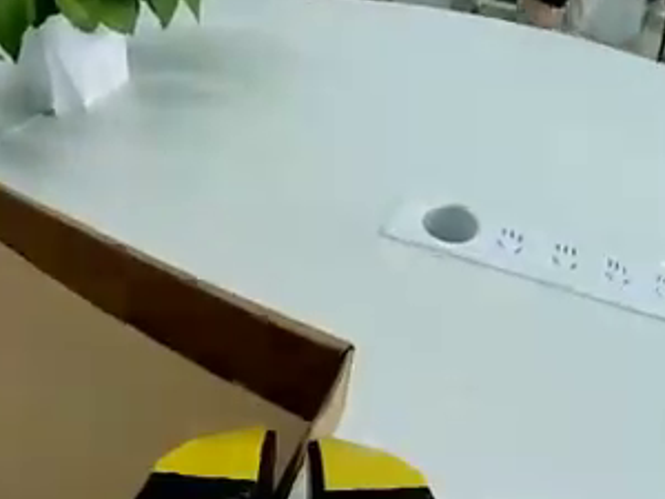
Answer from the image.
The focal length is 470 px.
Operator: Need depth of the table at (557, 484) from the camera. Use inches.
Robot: Roughly 7.5 in
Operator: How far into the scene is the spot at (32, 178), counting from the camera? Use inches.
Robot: Roughly 15.1 in
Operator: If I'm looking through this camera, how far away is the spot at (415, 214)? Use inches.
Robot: Roughly 13.4 in
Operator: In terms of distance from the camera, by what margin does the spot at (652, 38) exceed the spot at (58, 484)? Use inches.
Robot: Roughly 88.7 in
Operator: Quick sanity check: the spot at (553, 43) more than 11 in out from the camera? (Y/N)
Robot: Y
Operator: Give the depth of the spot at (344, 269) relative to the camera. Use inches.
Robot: Roughly 11.8 in
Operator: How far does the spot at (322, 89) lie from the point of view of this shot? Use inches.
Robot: Roughly 19.7 in
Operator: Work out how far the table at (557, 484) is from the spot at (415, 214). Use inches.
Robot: Roughly 8.3 in
